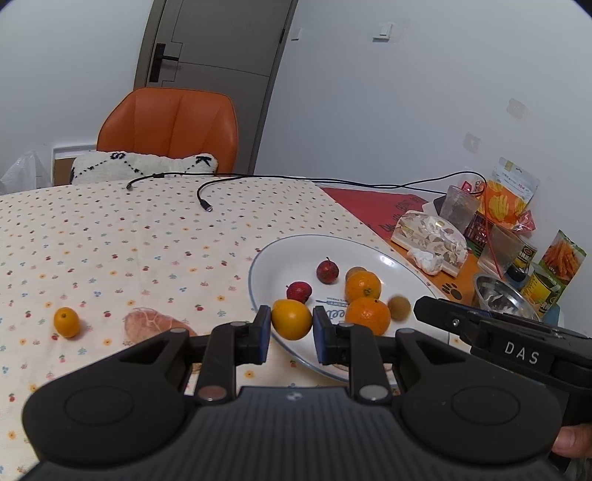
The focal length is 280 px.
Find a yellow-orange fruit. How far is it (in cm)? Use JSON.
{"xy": [291, 324], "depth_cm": 14.7}
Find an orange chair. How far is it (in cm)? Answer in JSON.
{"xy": [170, 125], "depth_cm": 78.6}
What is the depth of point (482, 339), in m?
0.12
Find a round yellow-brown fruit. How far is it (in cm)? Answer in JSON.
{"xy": [399, 307], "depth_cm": 27.6}
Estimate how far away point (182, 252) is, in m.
0.30
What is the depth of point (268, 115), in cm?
168.5
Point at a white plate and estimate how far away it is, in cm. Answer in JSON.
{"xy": [259, 266], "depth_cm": 25.8}
